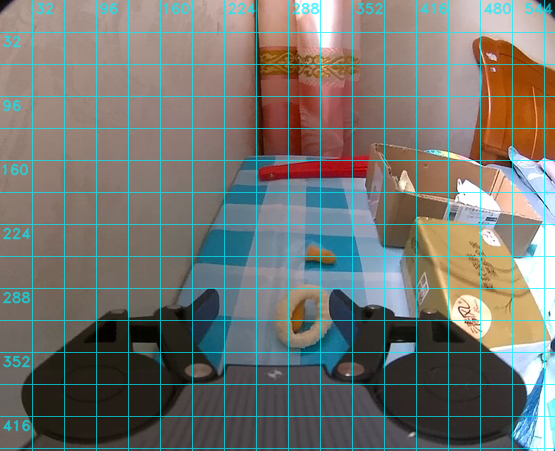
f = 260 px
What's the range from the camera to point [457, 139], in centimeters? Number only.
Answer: 95.0
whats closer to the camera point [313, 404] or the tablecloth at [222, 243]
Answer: point [313, 404]
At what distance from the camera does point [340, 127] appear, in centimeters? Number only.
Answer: 49.2
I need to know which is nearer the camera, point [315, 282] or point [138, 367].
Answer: point [138, 367]
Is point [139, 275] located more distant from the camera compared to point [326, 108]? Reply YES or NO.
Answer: NO
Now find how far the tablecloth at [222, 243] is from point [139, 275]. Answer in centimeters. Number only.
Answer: 12.1
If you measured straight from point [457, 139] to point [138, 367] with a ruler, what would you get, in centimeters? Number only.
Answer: 136.4
